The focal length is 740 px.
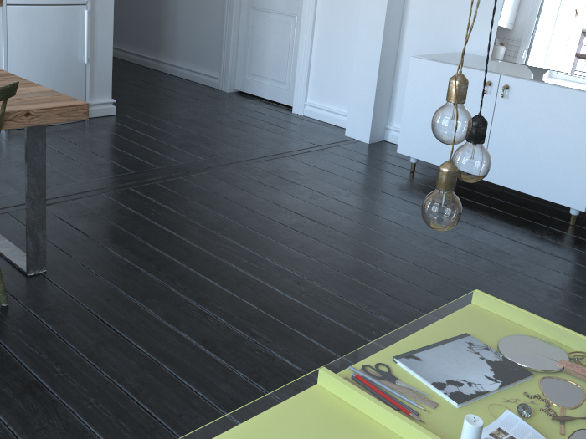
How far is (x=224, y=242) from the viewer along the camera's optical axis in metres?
3.40

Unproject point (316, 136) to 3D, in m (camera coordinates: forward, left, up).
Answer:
(5.33, -0.17, 0.60)

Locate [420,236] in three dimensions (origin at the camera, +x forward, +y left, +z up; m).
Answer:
(3.71, -0.63, -0.08)

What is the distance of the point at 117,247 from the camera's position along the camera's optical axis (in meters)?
3.23

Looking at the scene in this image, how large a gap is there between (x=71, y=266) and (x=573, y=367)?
776 centimetres

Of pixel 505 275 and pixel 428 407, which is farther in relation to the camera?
pixel 428 407

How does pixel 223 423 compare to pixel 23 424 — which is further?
pixel 223 423

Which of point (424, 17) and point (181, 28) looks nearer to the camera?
point (424, 17)

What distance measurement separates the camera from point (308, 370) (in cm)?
248

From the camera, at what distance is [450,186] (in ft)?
4.46

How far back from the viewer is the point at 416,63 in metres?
4.44

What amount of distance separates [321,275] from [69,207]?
1.33m

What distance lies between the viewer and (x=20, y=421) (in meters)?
2.09

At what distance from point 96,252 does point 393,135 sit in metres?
2.78

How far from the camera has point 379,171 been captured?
184 inches

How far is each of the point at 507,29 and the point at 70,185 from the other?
2.78 meters

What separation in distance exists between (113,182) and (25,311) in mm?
1435

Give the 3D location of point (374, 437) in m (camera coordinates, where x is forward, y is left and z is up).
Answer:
(9.52, -1.01, -2.71)

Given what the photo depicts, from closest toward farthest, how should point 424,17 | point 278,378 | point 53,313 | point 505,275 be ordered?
point 278,378, point 53,313, point 505,275, point 424,17

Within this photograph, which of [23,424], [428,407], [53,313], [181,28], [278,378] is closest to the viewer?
[23,424]

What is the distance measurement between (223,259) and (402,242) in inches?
35.9

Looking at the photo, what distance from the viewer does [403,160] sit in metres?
4.95

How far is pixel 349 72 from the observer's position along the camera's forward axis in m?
5.51
